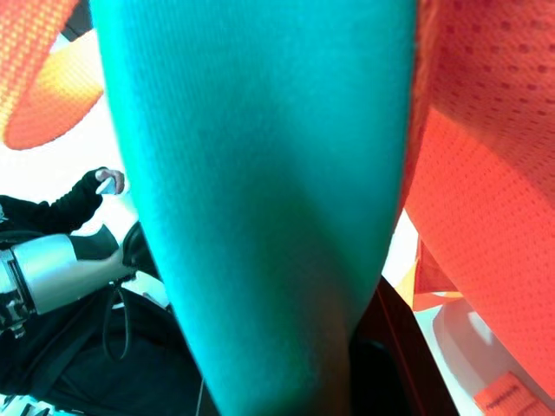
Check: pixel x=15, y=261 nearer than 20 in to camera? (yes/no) yes
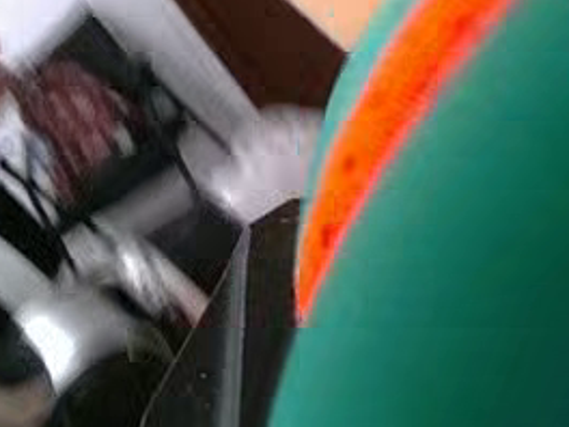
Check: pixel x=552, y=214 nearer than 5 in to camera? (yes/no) yes
